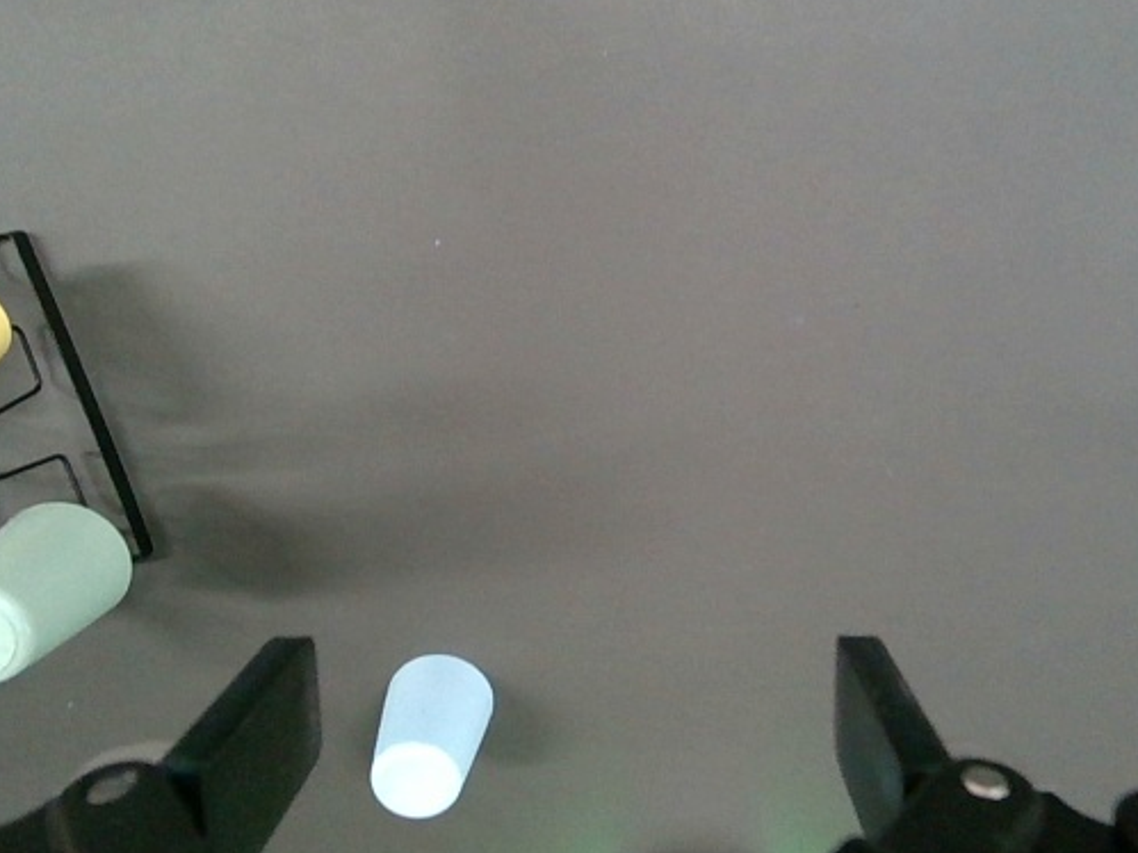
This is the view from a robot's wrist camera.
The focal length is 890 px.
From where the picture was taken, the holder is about twenty-two inches away.
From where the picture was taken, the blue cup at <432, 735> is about twenty-two inches away.
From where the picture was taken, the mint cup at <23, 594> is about eighteen inches away.
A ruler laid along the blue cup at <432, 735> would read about four inches.
